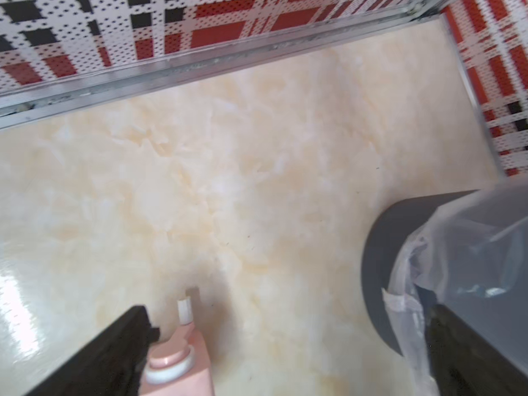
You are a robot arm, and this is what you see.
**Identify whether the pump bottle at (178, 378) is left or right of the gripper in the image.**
left

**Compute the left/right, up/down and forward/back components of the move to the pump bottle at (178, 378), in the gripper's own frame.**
7.6cm left; 13.2cm down; 5.2cm forward

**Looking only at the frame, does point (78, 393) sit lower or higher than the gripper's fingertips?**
lower

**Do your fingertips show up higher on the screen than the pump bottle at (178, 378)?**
yes

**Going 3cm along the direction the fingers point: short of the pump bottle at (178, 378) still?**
yes

